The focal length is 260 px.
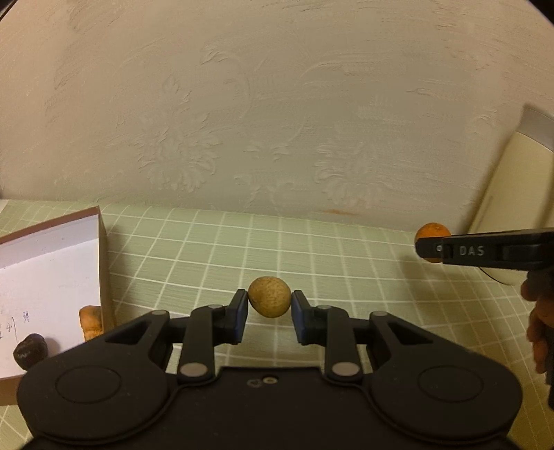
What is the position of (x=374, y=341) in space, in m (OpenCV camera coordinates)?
(0.038, 0.039, 0.085)

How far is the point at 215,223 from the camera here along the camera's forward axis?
1.084 ft

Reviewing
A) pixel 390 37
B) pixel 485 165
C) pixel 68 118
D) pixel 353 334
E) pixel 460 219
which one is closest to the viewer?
pixel 353 334

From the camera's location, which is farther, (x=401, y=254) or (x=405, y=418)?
(x=401, y=254)

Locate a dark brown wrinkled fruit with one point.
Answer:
(30,350)

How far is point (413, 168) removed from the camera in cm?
33.4

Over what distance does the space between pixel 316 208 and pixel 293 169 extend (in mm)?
70

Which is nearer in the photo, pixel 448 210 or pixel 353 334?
pixel 353 334

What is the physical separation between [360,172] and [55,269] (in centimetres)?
42.2

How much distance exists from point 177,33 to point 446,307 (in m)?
0.47

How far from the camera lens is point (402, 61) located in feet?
0.81

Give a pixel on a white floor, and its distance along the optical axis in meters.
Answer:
[63,282], 0.214 meters

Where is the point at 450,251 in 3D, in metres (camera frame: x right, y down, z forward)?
(0.129, 0.012, 0.154)

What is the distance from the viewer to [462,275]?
0.947ft

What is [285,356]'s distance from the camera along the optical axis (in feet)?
0.63

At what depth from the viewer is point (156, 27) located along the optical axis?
0.23 meters

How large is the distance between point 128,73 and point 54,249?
0.26m

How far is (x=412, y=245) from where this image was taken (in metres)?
0.34

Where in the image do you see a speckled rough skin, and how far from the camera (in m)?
(269, 296), 0.147 m

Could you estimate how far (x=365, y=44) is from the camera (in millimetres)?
242
